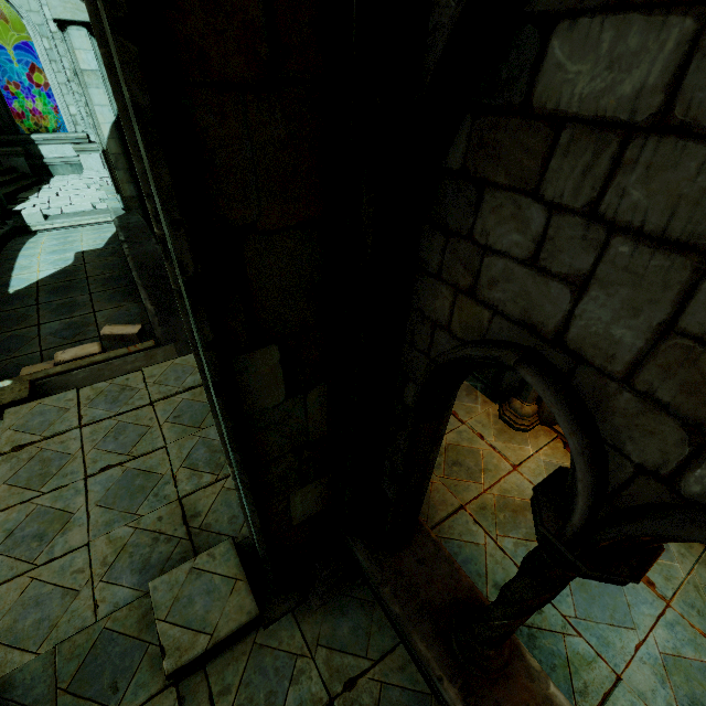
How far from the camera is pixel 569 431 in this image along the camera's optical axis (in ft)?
4.07

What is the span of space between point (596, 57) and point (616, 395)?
100 centimetres

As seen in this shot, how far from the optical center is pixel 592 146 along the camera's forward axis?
3.37 ft

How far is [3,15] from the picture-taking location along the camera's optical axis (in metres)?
17.2

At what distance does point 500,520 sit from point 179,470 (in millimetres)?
3931

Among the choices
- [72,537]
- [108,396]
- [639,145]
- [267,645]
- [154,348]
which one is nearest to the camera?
[639,145]

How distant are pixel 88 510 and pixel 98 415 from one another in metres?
1.52

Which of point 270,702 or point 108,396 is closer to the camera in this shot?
point 270,702

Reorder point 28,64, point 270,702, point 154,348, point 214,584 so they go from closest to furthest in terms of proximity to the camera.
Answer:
point 270,702
point 214,584
point 154,348
point 28,64

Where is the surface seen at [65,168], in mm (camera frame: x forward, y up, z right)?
(14961, 7831, -12179)

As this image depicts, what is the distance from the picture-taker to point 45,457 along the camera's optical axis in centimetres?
450

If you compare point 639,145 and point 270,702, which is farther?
point 270,702

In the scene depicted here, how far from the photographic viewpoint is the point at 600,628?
3350 millimetres

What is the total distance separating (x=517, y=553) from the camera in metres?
3.85

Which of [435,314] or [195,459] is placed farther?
[195,459]

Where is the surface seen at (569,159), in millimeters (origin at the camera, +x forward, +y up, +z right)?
(1085, 595, 666)

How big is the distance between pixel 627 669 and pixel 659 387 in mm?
3684

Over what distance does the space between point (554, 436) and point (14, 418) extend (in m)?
7.62

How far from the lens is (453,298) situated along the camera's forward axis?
1.68 meters

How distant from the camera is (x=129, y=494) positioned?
4152 mm

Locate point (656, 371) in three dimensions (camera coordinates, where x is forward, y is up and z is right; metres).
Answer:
(1.07, -0.06, 0.92)

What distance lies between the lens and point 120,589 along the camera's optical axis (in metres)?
3.38

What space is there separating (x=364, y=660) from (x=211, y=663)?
1.31 metres
